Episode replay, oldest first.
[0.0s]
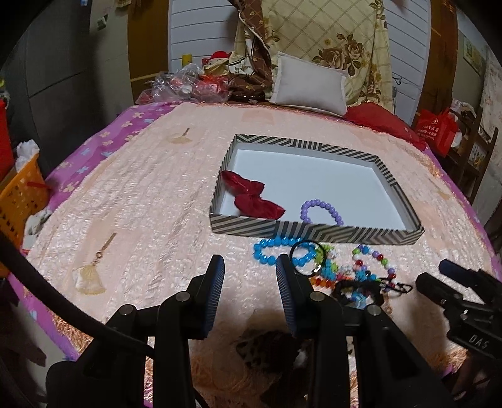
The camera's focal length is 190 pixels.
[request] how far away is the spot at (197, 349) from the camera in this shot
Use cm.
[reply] About 14.3 centimeters
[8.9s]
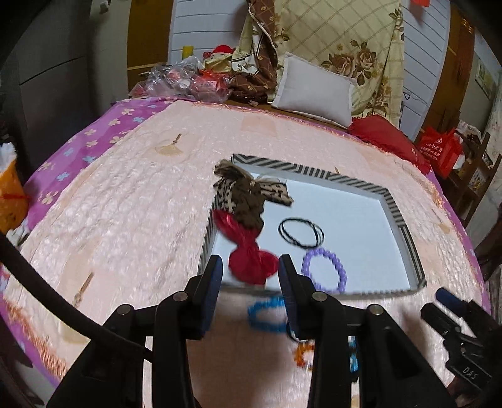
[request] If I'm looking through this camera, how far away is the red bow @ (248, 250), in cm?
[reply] About 21.4 centimeters
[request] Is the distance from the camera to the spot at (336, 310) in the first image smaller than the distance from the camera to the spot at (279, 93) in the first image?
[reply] Yep
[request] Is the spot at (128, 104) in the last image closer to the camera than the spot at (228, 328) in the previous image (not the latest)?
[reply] Nope
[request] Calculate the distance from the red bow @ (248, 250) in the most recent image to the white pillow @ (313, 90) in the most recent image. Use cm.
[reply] About 89.1 centimeters
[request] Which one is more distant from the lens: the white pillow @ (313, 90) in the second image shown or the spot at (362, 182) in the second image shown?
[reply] The white pillow @ (313, 90) in the second image shown
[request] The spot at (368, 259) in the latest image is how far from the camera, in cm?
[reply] About 25.4 centimeters
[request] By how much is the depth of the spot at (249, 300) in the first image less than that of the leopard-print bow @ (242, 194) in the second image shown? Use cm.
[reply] 6.8 centimeters
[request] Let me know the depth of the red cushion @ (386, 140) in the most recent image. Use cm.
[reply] About 60.9 centimeters
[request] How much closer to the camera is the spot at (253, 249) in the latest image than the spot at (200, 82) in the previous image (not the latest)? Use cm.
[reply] 57.0 centimeters
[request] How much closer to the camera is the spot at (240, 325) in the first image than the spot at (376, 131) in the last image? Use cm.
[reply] 48.5 centimeters
